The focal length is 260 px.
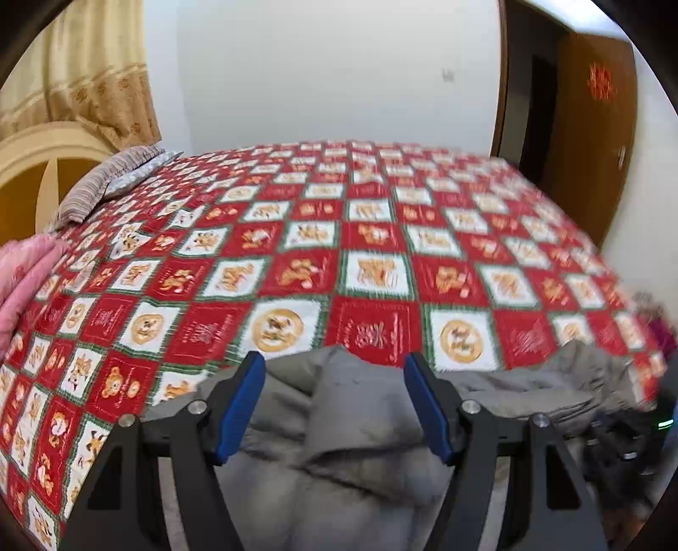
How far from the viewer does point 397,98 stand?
144.8 cm

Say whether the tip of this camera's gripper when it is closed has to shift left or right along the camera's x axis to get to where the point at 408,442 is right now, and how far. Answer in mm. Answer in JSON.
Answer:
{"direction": "right", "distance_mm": 48}

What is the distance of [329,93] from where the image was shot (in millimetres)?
1468

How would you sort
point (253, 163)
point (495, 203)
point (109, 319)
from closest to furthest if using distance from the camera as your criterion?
point (109, 319) < point (495, 203) < point (253, 163)

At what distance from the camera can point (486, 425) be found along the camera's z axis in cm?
6.1

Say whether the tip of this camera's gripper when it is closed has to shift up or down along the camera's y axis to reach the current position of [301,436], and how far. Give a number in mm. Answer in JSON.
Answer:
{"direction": "down", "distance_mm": 71}

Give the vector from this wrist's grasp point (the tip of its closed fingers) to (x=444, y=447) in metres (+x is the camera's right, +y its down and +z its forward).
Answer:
(0.034, 0.012, -0.069)

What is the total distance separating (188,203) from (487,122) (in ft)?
6.893

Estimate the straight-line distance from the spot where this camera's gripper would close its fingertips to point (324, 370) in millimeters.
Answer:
66

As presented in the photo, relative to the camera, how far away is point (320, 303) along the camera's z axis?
0.289m

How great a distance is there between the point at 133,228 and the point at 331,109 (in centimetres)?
164.8

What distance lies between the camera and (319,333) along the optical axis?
26.1 cm

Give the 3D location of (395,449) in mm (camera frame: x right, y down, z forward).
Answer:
(40, 99, 136)

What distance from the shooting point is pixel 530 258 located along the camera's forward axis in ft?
1.160

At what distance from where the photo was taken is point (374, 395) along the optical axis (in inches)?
6.48

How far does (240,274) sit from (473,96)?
82.14 inches

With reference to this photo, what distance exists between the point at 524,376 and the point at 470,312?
0.107m

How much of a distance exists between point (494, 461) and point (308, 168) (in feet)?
2.452

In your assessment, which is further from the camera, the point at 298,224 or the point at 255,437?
the point at 298,224

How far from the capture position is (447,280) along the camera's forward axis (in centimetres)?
31.2

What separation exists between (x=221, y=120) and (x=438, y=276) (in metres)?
2.109

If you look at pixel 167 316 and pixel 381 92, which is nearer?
pixel 167 316

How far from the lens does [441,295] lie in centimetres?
29.3

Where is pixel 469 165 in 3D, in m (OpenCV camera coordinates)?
(0.473, -0.420, 0.722)

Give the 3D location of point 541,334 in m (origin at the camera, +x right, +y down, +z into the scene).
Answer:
(0.264, 0.057, 0.242)

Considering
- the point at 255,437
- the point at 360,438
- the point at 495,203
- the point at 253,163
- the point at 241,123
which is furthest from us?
the point at 241,123

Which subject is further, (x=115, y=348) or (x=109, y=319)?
(x=109, y=319)
